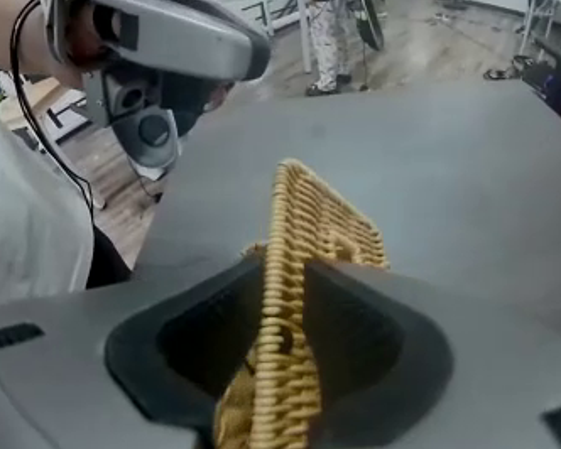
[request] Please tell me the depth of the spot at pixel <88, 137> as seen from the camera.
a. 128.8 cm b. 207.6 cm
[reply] b
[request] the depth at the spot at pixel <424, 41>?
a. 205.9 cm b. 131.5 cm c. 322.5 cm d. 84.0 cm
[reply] a
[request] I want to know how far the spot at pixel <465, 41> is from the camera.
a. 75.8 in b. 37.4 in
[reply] a
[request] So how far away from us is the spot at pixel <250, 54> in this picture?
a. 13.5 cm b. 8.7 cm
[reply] b
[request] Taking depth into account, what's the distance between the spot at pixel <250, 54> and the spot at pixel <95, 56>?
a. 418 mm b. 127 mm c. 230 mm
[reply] b
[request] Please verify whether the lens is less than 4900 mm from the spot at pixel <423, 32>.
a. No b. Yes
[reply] b
